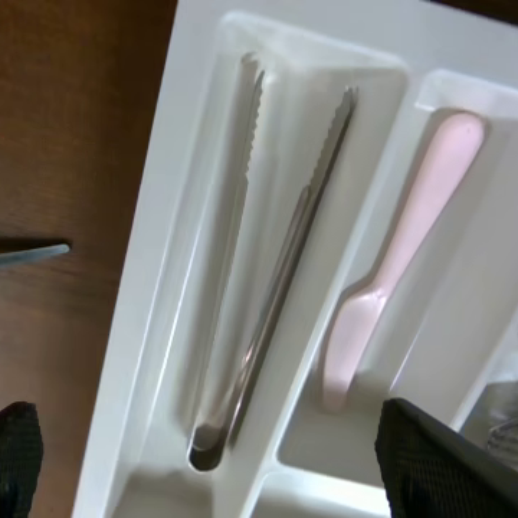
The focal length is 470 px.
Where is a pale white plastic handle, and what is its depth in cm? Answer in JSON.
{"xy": [456, 143], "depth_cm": 22.2}
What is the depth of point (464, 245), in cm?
23.8
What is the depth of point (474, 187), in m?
0.229
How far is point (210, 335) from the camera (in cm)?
27.1
